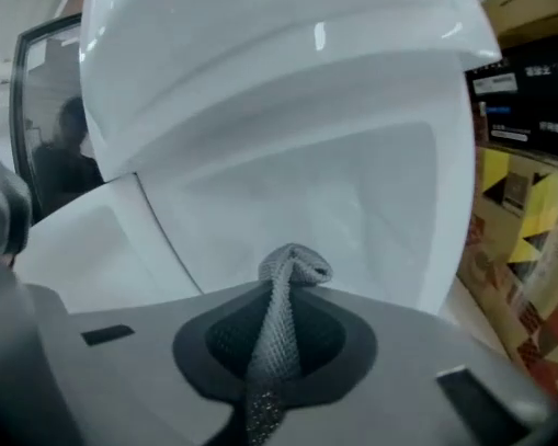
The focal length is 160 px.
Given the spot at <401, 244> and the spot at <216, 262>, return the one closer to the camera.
The spot at <401, 244>.

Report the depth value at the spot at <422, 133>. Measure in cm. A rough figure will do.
9 cm.

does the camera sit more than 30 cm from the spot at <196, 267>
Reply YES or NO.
NO.

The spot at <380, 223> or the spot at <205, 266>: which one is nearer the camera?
The spot at <380, 223>.

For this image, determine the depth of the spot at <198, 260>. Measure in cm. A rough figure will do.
19 cm.

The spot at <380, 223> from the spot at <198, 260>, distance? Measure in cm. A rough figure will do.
20 cm.

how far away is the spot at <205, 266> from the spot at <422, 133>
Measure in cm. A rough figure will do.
25 cm.

